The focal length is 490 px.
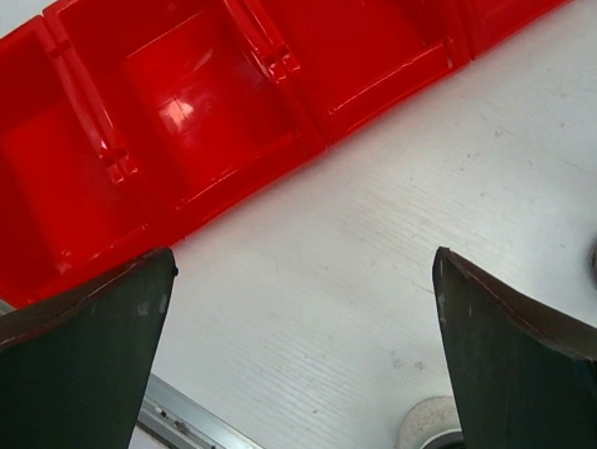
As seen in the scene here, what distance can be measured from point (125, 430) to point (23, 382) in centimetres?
4.8

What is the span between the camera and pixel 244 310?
37.1 centimetres

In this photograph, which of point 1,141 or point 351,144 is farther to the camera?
point 1,141

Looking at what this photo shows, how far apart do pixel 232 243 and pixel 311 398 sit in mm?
128

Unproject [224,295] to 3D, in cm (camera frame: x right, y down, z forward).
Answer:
(-5.6, 5.3, 37.5)

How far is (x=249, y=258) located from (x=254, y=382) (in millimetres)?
90

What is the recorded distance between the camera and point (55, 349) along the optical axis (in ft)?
0.29

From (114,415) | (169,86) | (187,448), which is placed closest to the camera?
(114,415)

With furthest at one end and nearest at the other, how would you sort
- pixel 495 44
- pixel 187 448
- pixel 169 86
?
1. pixel 169 86
2. pixel 187 448
3. pixel 495 44

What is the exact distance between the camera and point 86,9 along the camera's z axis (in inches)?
13.60

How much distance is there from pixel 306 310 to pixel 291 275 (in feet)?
0.09

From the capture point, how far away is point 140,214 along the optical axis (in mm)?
334

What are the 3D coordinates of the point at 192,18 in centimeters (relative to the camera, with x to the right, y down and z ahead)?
(-8.8, -17.2, 40.4)

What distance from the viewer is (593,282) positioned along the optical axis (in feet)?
1.10

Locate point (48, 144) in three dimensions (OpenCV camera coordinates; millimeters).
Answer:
(-205, -66, 407)

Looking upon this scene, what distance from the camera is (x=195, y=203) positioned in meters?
0.34

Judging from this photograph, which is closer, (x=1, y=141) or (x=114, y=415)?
(x=114, y=415)

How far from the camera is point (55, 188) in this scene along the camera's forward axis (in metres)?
0.40

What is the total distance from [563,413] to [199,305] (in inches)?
12.95

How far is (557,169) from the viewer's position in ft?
1.14

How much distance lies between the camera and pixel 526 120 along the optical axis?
0.36m

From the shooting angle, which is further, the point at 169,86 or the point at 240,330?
the point at 169,86

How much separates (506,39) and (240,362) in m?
0.30
